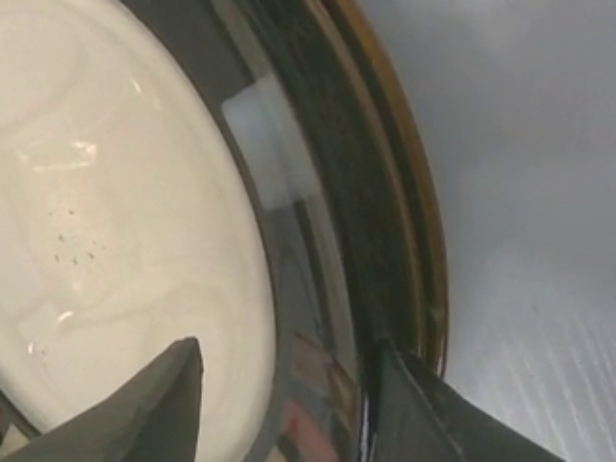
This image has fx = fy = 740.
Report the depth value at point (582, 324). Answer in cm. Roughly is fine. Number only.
16
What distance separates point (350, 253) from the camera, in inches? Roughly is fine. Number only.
5
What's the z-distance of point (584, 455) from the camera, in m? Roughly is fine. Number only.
0.17
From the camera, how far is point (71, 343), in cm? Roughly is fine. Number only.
24
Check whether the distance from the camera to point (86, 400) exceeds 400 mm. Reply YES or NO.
NO
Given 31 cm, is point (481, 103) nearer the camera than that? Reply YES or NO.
YES
